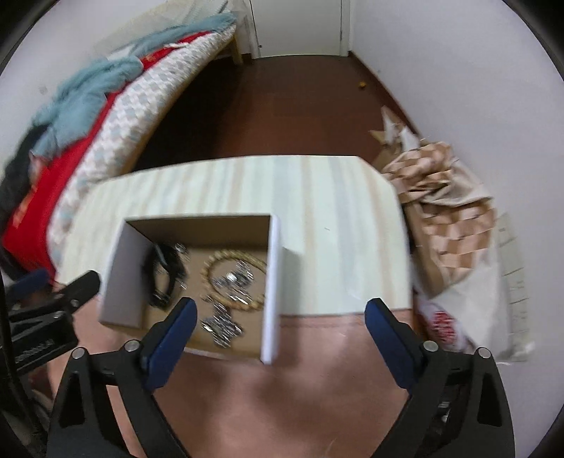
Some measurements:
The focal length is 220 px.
As far as I can tell, the point at (383, 181) is 25.9 cm from the camera.
The range from the camera to the point at (95, 256) is 26.4 cm.
The point at (314, 96) lies at roughly 112.7 cm from the camera.
A straight line from the point at (118, 175) to the point at (346, 80) would be 156.8 cm long.
The depth at the point at (235, 57) is 146.1 cm.
Taking the point at (270, 252) as the reference, the point at (346, 80) is farther away by 106.1 cm.
In camera coordinates, the point at (118, 175) has a depth of 43.5 cm.
